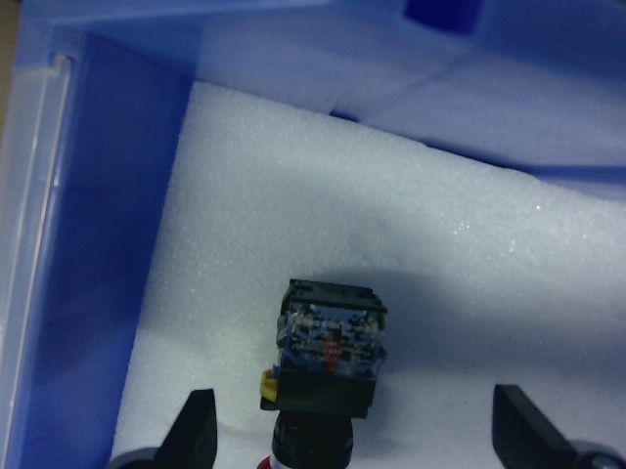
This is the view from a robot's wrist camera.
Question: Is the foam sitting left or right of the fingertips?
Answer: right

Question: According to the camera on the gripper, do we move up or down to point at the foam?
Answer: up

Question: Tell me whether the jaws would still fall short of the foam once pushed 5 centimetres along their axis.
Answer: no

